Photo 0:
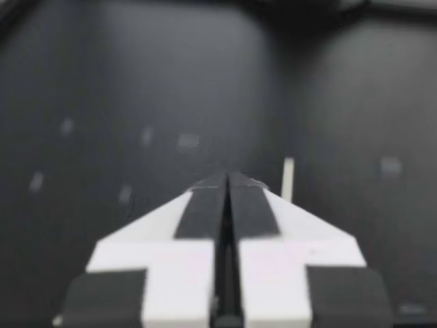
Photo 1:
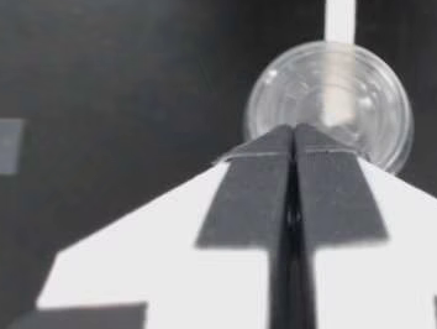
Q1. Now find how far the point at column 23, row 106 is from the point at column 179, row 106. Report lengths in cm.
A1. The distance is about 4.9 centimetres.

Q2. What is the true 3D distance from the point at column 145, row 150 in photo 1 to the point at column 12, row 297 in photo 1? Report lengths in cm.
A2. Straight line: 5.6 centimetres.

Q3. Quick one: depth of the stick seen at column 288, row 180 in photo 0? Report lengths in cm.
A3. The camera is 42.3 centimetres from the stick seen at column 288, row 180 in photo 0.

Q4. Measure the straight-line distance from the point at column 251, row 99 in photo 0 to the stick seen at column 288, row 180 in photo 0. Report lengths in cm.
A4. It comes to 12.2 centimetres.

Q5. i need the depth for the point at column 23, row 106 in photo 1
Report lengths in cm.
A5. Approximately 25.1 centimetres.

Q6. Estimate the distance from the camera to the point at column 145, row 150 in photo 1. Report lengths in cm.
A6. Roughly 24.2 centimetres.

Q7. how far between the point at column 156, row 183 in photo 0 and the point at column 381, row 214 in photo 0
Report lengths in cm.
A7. 21.3 centimetres or so.

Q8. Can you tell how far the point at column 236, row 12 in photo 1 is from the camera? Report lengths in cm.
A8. Somewhere near 25.4 centimetres.

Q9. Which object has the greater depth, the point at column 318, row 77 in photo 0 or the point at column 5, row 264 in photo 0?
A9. I think the point at column 318, row 77 in photo 0.

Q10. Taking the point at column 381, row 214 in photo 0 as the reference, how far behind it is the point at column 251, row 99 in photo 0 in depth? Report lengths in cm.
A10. About 9.9 centimetres.

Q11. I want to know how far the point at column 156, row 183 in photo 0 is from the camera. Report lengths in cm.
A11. 41.9 centimetres or so.

